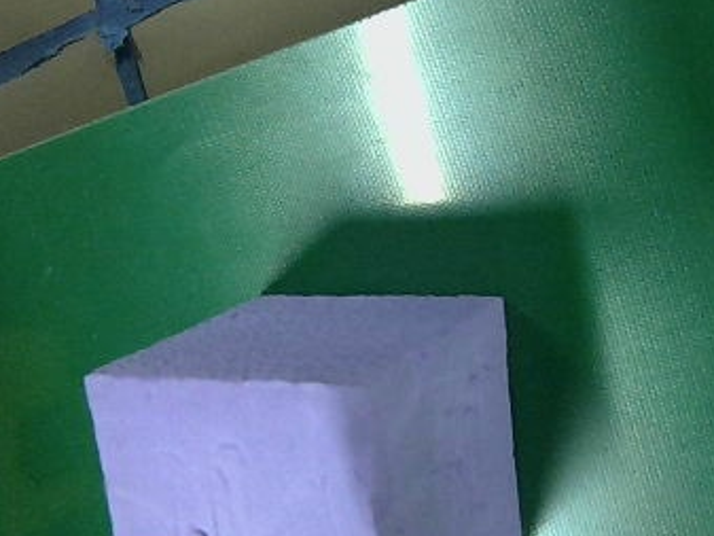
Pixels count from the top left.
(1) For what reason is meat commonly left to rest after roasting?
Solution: Resting allows the meat to retain more of its juices when it is carved.
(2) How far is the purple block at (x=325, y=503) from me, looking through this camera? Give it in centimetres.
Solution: 17.6
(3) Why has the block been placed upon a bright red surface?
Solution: The surface beneath the block is green rather than red.
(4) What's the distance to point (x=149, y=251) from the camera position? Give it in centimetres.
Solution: 25.2
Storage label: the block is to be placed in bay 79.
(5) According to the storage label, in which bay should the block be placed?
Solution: The block should be placed in bay 79.
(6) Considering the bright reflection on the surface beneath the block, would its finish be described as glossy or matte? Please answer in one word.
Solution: Glossy
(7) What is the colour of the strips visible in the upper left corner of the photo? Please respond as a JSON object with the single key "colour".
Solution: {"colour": "blue"}
